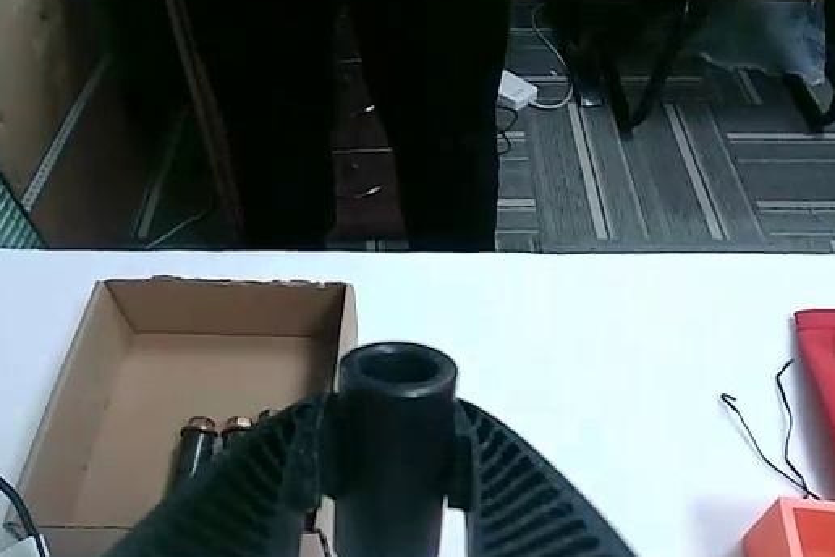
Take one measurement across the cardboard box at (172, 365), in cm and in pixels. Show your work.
True span ≈ 16.6 cm
Opposite edges: (21, 478), (284, 283)
Apparent span = √((284 − 21)² + (478 − 283)²) = 327 px
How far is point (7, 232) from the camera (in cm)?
123.1
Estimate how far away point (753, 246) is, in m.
1.38
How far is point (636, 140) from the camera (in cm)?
157.9
